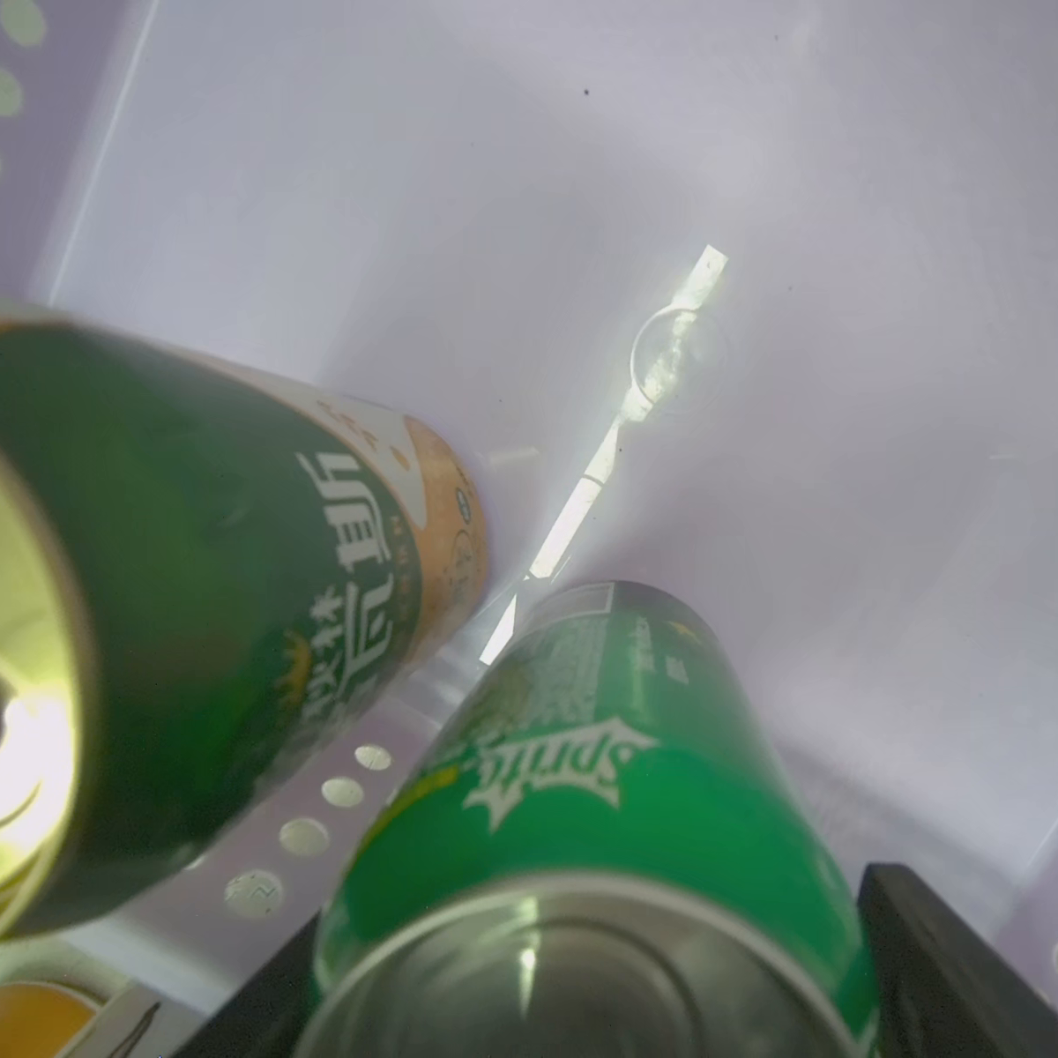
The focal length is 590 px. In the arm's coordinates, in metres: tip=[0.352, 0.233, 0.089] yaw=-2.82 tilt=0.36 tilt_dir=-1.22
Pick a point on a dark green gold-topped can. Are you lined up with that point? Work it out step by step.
Dark green gold-topped can: pixel (115, 587)
Where the gripper would land: (594, 712)
Offset right in the image ≈ -0.043 m
Offset up in the image ≈ 0.052 m
Image right, in the arm's axes = (cos(yaw), sin(yaw)) = (cos(-2.82), sin(-2.82)) = (-0.949, -0.316)
Image up, in the arm's axes = (-sin(yaw), cos(yaw)) = (0.316, -0.949)
Move = offset right · image right + offset up · image up = -0.043 · (-0.949, -0.316) + 0.052 · (0.316, -0.949) = (0.057, -0.036) m
New position = tip + move = (0.352, 0.233) + (0.057, -0.036) = (0.409, 0.197) m
Distance to move = √(0.057² + (-0.036)²) = 0.067 m
Lined up (within 0.02 m)? 0.067 ≥ 0.02, so no
